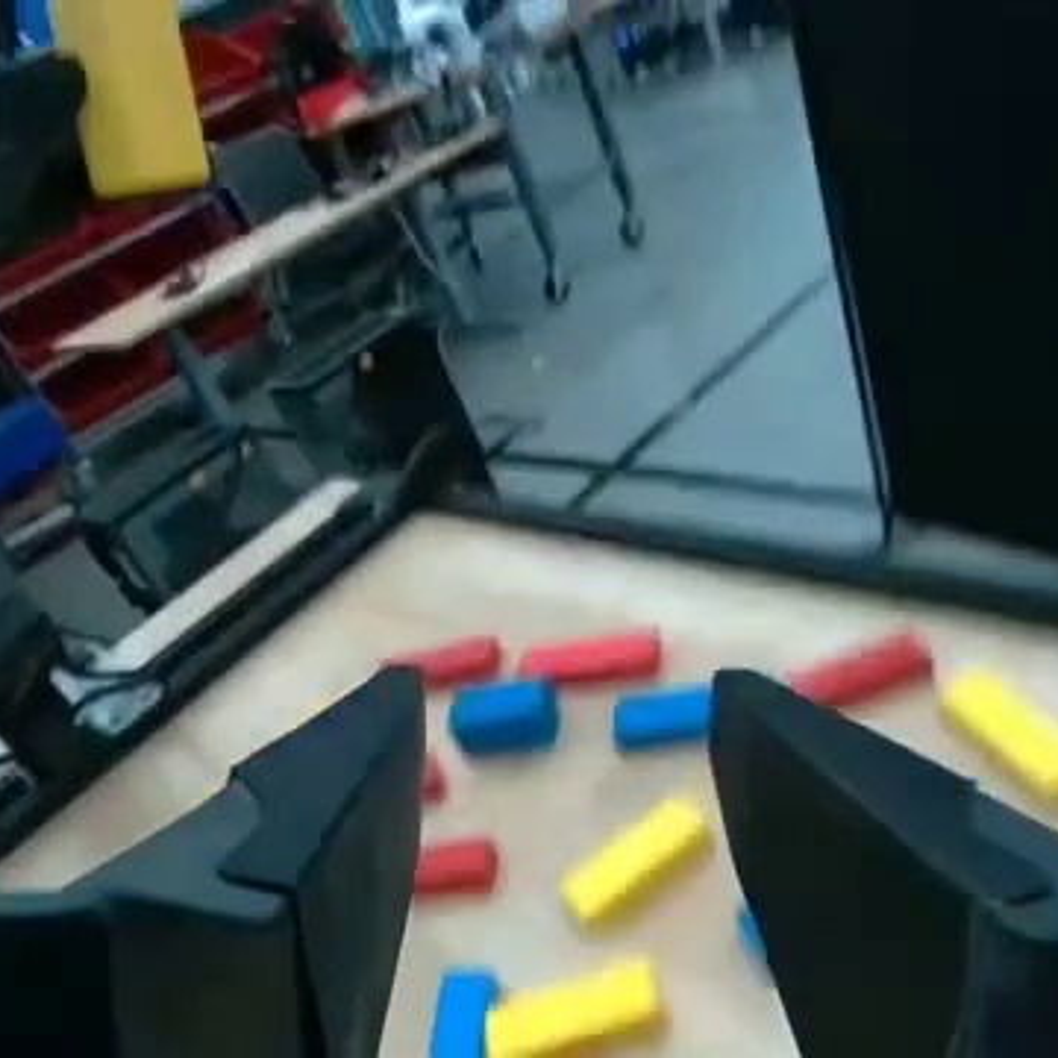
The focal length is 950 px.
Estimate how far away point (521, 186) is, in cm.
397.0
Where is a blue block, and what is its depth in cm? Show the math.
Position in the image: (501, 718)
Opposite edges: (451, 718), (556, 718)
Size in the image = 556 - 451 = 105 px
Physical size ≈ 6.5 cm
Depth = focal length * physical size / size in the image = 950 * 6.5 / 105 = 58.8 cm
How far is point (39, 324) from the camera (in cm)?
424.0
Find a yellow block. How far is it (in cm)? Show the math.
Position in the image: (618, 877)
Opposite edges: (571, 910), (698, 815)
Size in the image = sqrt((698 - 571)^2 + (910 - 815)^2) = 159 px
Physical size ≈ 7.7 cm
Depth = focal length * physical size / size in the image = 950 * 7.7 / 159 = 46.0 cm
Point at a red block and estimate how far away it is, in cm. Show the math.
Position in the image: (598, 659)
Opposite edges: (518, 669), (661, 652)
Size in the image = sqrt((661 - 518)^2 + (669 - 652)^2) = 144 px
Physical size ≈ 9.4 cm
Depth = focal length * physical size / size in the image = 950 * 9.4 / 144 = 62.0 cm
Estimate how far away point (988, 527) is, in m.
1.743
